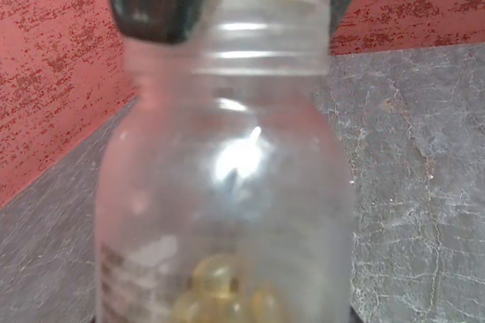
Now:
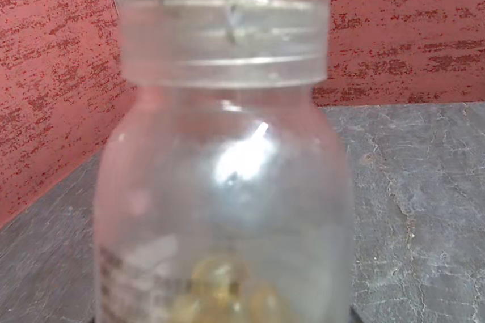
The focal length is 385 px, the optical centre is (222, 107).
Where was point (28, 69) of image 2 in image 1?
[45, 31]
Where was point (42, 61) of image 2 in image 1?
[59, 22]
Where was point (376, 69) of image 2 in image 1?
[400, 13]
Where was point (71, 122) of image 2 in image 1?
[91, 82]
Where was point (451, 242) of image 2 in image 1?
[472, 181]
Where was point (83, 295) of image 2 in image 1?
hidden
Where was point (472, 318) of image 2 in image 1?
out of view
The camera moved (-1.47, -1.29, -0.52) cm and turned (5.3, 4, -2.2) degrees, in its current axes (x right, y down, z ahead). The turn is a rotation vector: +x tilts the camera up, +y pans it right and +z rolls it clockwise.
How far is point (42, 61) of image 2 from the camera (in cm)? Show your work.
In image 1: (59, 22)
Lens distortion: small, but non-square pixels can throw off triangulation
Depth ≈ 61.1 cm
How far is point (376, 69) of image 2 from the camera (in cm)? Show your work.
In image 1: (400, 13)
Lens distortion: small, but non-square pixels can throw off triangulation
Depth ≈ 61.2 cm
